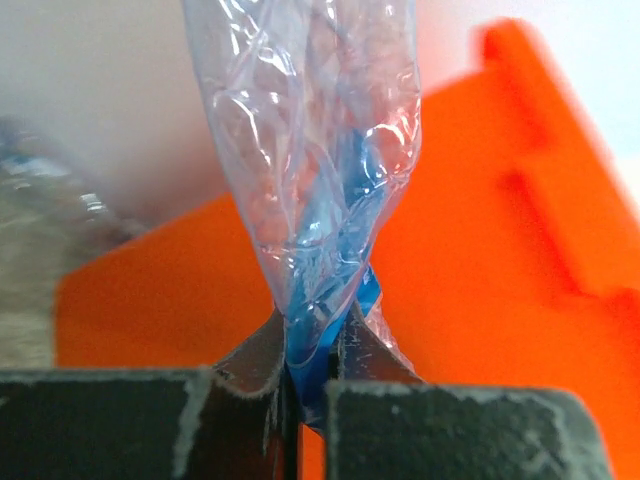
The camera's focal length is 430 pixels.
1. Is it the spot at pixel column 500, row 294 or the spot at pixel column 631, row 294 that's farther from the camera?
The spot at pixel column 500, row 294 is further away.
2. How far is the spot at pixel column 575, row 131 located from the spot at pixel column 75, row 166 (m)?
Roughly 0.385 m.
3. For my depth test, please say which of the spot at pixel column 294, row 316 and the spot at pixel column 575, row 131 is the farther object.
My answer is the spot at pixel column 575, row 131.
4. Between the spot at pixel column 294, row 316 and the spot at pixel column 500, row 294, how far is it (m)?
Around 0.151 m, point to point.
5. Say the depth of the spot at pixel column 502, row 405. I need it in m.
Looks like 0.032 m.
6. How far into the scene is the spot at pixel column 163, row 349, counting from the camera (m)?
Somewhere near 0.295 m.
